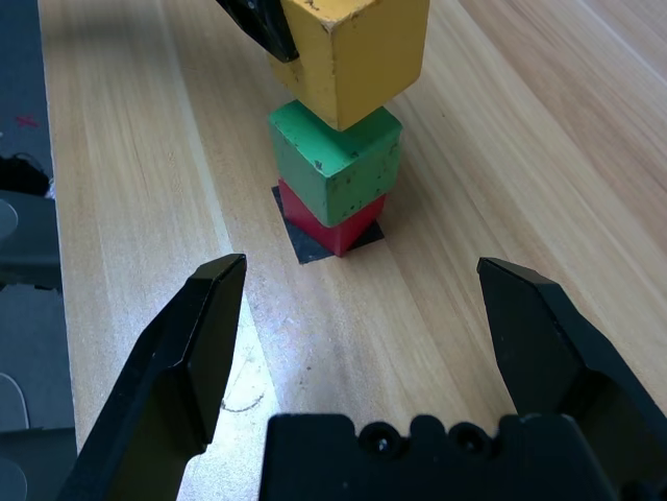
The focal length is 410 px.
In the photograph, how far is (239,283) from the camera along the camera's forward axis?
118mm

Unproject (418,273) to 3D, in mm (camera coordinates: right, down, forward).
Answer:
(47, 12, 214)

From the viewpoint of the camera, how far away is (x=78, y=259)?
22.2 cm

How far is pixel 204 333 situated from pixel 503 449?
6.1cm

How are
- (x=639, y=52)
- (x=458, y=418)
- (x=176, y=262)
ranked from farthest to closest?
(x=639, y=52), (x=176, y=262), (x=458, y=418)

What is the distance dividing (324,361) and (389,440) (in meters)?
0.14

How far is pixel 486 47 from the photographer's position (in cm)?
29.2

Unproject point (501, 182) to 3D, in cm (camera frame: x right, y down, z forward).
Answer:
(10.0, -3.9, 23.6)

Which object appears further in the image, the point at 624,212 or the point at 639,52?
the point at 639,52

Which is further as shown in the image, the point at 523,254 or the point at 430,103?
the point at 430,103

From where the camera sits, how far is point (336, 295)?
211 millimetres

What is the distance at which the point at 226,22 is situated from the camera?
314 mm

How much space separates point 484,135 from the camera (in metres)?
0.25

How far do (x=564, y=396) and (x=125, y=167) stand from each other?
254 mm

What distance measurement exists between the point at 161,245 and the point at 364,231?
0.11 metres

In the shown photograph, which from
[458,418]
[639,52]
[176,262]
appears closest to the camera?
[458,418]

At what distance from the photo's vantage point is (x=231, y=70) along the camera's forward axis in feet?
0.95

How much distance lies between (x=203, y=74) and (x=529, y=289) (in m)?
0.27

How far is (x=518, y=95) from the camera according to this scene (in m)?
0.27

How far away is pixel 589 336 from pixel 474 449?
0.138 feet

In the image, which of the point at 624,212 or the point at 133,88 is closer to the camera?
the point at 624,212

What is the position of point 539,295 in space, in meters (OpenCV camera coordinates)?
(0.050, 0.011, 0.097)

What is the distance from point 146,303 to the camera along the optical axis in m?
0.21
